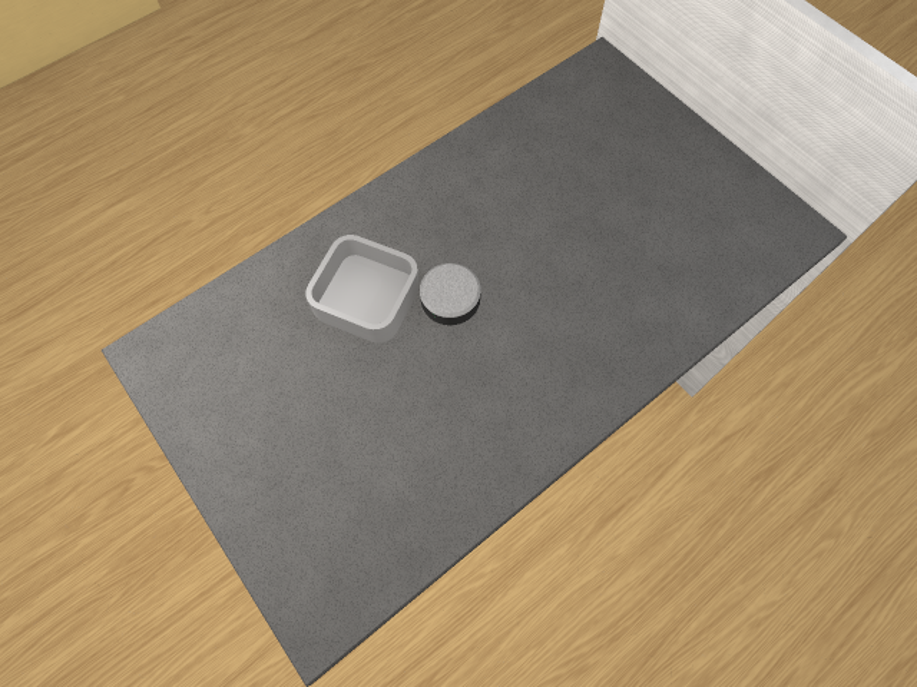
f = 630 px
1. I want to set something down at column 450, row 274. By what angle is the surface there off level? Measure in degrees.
0 deg
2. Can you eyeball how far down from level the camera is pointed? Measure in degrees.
67 deg
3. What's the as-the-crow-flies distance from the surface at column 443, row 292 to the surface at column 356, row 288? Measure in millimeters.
134 millimetres
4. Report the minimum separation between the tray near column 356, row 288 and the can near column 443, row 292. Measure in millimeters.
7 millimetres
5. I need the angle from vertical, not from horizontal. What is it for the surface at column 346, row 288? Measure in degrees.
90 deg
